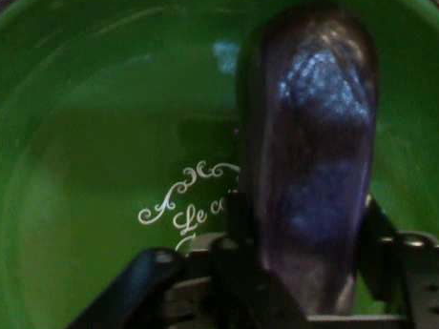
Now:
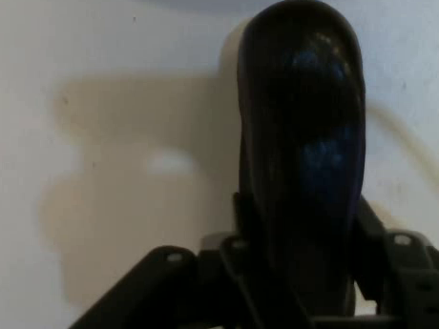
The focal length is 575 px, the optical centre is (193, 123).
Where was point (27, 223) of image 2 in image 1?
out of view
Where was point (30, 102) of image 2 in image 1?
out of view
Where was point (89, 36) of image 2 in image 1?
out of view
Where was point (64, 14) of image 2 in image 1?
out of view
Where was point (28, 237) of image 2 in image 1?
out of view
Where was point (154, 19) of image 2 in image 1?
out of view
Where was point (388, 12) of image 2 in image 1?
out of view
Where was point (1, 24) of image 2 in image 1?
out of view
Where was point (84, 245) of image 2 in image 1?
out of view
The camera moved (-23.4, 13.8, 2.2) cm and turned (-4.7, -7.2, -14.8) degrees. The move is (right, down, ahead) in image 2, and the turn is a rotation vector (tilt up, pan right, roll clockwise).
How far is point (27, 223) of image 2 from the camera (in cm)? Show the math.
Same point in image 1: out of view, so can't triangulate
Estimated depth ≈ 24.1 cm
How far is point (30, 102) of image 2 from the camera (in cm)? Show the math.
Same point in image 1: out of view, so can't triangulate
Estimated depth ≈ 23.7 cm
